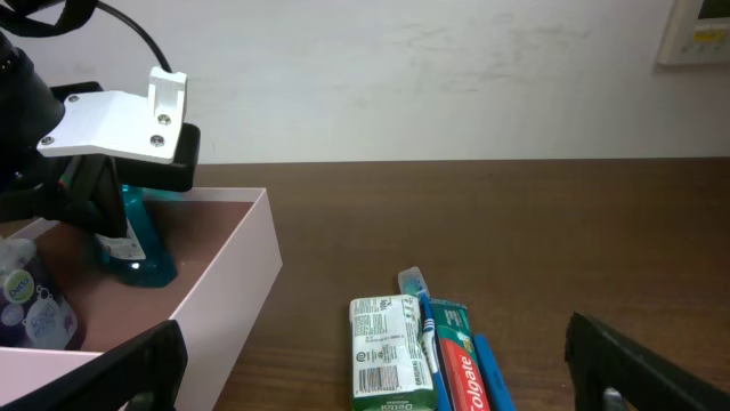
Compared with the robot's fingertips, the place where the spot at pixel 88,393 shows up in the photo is lower.
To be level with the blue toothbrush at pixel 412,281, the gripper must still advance 21.3 centimetres.
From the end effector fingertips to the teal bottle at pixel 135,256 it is 34.0 centimetres.
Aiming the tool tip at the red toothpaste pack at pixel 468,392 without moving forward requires 6.9 centimetres to the right and 14.1 centimetres down.
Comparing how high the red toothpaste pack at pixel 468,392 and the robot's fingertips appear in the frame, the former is lower.
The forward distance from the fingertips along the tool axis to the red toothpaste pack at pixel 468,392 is 9.7 centimetres.
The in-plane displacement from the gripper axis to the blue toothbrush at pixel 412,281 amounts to 4.6 centimetres to the right and 13.7 centimetres down.
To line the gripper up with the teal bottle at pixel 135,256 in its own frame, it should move 22.1 centimetres to the left and 12.2 centimetres down.
